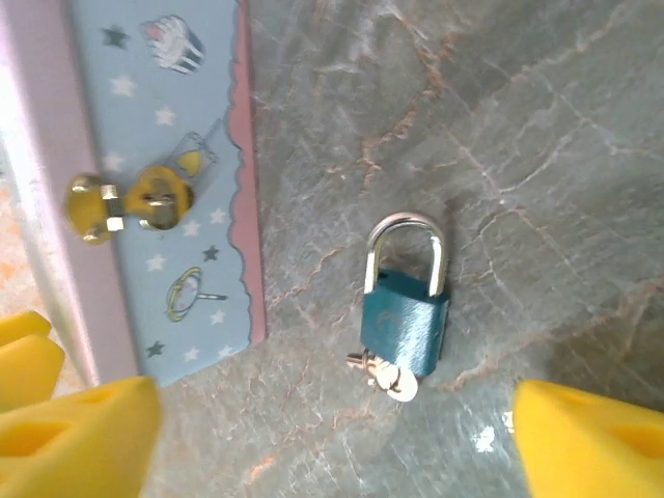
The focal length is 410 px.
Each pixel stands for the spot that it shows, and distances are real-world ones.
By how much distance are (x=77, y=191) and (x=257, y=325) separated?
98mm

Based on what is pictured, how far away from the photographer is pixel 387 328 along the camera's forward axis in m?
0.117

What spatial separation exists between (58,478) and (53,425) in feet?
0.045

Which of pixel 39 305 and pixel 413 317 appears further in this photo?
pixel 39 305

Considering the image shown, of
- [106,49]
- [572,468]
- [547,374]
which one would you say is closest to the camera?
[572,468]

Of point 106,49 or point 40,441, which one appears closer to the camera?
point 40,441

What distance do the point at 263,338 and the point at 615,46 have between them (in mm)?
173

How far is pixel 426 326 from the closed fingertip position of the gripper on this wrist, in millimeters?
32

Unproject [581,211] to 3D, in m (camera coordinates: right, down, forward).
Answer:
(0.050, -0.007, 0.082)

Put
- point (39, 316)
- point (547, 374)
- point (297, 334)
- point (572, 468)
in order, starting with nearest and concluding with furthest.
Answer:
point (572, 468)
point (547, 374)
point (297, 334)
point (39, 316)

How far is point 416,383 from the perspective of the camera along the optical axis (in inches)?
4.86

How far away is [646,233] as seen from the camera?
74 millimetres

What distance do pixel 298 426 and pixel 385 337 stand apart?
0.106 m

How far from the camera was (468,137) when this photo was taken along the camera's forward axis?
96mm

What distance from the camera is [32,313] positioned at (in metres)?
0.214

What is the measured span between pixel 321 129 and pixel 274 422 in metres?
0.161

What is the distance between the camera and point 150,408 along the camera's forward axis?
0.291ft

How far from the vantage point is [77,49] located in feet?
0.382

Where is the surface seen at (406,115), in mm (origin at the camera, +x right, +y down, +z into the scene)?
(19, -34, 107)

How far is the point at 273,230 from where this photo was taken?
170 mm

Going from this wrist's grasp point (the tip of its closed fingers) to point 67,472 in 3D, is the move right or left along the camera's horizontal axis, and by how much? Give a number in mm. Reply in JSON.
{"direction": "left", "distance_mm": 42}

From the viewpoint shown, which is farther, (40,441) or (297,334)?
(297,334)

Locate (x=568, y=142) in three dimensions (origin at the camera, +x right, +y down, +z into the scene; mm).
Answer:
(46, -21, 80)

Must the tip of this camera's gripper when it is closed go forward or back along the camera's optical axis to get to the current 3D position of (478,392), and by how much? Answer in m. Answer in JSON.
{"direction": "forward", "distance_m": 0.019}

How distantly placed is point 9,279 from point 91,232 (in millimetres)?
759

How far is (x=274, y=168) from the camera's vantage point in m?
0.158

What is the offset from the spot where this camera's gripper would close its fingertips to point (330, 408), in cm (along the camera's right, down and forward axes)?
(-0.3, 3.4, 7.8)
